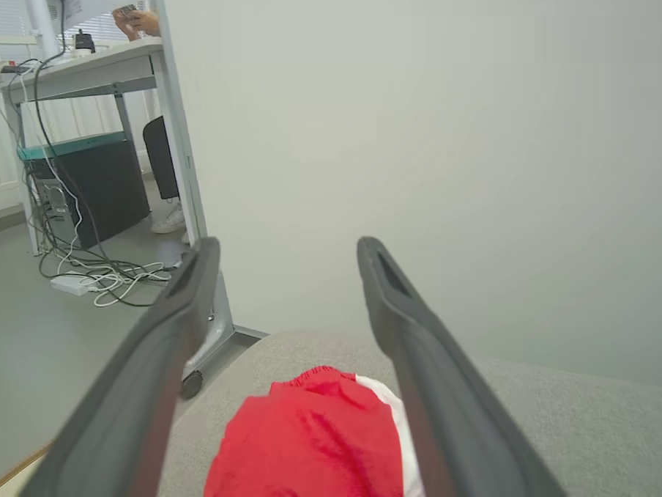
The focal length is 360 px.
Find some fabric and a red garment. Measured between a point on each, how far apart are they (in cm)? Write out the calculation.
Fabric: at (630, 439), depth ~ 23.9 cm
Red garment: at (308, 446), depth ~ 20.9 cm
Gap across the image ~ 22.9 cm
Depth gap = 23.9 - 20.9 = 3.0 cm
Total distance = sqrt(gap across the image**2 + depth gap**2) = sqrt(22.9**2 + 3.0**2) = 23.1 cm
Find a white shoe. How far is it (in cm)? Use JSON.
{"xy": [171, 224], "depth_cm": 180.0}
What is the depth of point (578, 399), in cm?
28.1
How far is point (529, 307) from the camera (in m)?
0.561
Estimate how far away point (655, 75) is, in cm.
40.0
